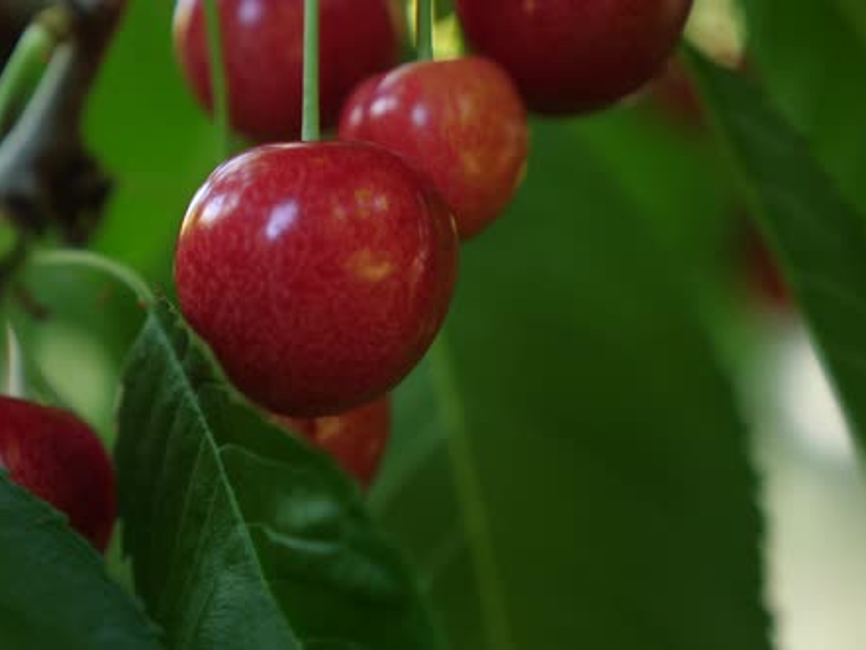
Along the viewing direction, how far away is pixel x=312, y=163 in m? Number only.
0.173
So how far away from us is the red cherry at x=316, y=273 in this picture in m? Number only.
0.171
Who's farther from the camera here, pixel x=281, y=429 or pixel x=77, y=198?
pixel x=77, y=198
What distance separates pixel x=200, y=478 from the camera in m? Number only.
0.177
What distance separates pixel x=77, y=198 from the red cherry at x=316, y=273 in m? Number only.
0.088
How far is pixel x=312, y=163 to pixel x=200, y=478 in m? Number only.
0.027
